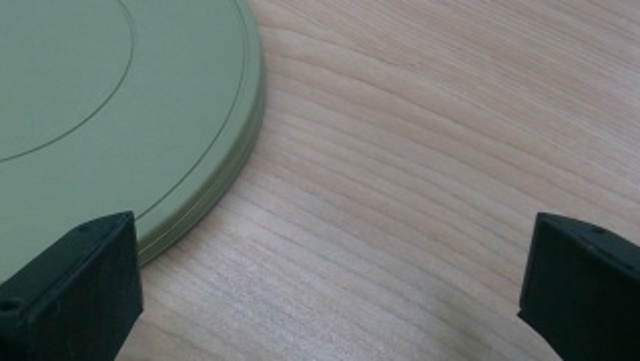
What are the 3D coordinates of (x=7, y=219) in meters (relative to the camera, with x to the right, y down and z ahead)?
(-0.068, 0.008, 0.090)

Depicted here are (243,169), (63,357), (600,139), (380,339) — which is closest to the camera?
(63,357)

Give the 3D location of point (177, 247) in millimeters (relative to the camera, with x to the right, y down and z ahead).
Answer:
(-40, 19, 120)

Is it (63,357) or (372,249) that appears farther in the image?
(372,249)

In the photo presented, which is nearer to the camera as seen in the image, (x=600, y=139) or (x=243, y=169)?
(x=243, y=169)

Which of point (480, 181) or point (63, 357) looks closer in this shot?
point (63, 357)

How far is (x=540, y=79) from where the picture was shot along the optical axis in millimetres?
169

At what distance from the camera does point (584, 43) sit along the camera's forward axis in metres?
0.182

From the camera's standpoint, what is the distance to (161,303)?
0.111m

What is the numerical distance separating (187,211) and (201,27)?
0.221 feet

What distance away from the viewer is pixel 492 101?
0.525ft

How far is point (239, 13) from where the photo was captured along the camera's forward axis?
0.503 feet

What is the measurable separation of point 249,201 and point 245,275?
0.023 meters

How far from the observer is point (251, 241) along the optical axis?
0.403 ft

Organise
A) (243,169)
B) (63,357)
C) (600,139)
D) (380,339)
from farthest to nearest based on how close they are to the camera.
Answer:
(600,139)
(243,169)
(380,339)
(63,357)

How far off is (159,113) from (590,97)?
0.497 feet

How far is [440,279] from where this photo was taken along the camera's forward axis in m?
0.123

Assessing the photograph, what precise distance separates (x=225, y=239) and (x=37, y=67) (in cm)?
7.1

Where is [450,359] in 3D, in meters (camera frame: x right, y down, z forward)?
(0.033, 0.046, 0.112)

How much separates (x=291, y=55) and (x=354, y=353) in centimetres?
10.6

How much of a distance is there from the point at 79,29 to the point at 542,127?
0.508 ft

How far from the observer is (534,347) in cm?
11.6

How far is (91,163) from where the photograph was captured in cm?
11.6
